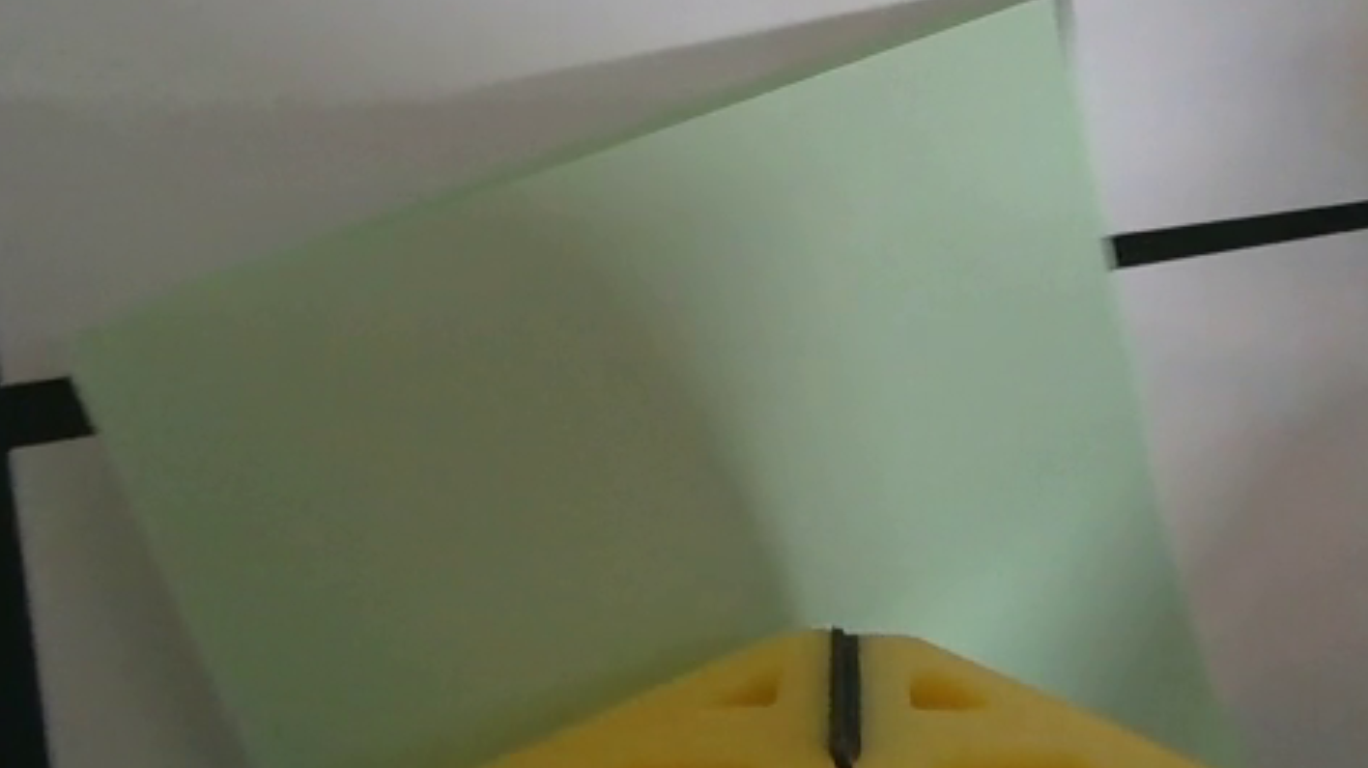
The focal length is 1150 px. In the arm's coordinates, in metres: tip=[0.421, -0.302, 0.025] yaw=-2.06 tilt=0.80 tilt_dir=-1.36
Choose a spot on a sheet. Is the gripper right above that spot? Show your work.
Sheet: at (665, 386)
Spot straight below the gripper: (757, 652)
Offset right in the picture ≈ -0.009 m
Offset up in the picture ≈ 0.025 m
Picture right, in the arm's axes = (cos(yaw), sin(yaw)) = (cos(-2.06), sin(-2.06)) = (-0.470, -0.883)
Picture up, in the arm's axes = (-sin(yaw), cos(yaw)) = (0.883, -0.470)
Move = offset right * picture right + offset up * picture up = -0.009 * (-0.470, -0.883) + 0.025 * (0.883, -0.470) = (0.026, -0.004) m
Goal = tip + move = (0.421, -0.302) + (0.026, -0.004) = (0.447, -0.306) m
Distance to move = sqrt(0.026^2 + (-0.004)^2) = 0.026 m
Lined up (within 0.02 m)? 0.026 >= 0.02, so no
